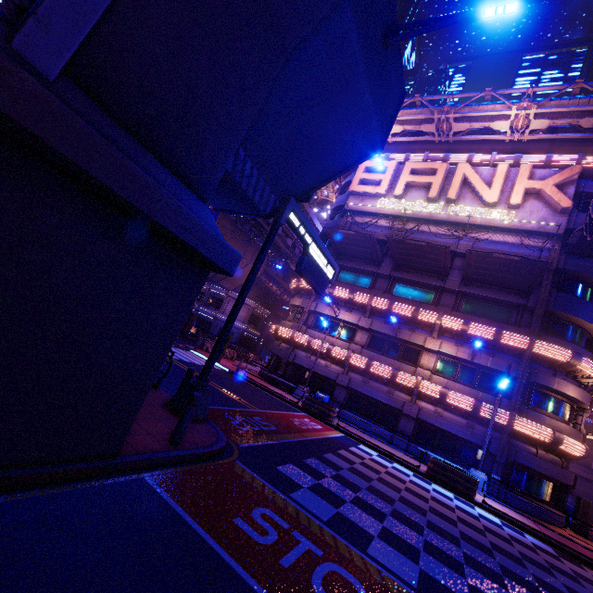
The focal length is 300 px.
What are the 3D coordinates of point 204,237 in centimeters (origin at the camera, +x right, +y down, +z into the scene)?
(-148, -95, 477)

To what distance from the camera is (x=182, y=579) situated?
337 cm

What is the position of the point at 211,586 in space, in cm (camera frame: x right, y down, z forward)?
(-98, 337, 344)

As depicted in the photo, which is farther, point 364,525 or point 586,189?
point 586,189

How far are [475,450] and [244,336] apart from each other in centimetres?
4286

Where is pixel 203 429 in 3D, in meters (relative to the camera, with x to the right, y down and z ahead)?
(-2.40, 3.43, 7.65)

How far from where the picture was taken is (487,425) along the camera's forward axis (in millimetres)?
17969

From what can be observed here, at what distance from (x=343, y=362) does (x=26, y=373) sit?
20497 millimetres

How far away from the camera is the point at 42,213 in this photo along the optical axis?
10.6 ft

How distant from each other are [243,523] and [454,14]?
42.4 ft

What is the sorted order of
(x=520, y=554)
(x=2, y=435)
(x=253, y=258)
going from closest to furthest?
(x=2, y=435)
(x=520, y=554)
(x=253, y=258)

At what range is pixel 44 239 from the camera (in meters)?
3.31

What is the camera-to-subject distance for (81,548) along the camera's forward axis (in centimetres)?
320

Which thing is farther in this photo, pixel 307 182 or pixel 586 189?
pixel 586 189

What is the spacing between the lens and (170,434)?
6527mm

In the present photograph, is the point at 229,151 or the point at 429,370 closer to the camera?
the point at 229,151

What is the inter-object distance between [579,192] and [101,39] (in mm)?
27834

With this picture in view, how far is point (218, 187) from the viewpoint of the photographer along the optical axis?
1113cm

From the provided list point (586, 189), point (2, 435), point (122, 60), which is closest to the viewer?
point (2, 435)

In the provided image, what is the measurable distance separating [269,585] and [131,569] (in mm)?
1744

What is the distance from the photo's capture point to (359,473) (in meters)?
10.6

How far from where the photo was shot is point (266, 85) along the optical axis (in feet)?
19.5

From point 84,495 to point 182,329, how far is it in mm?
31960
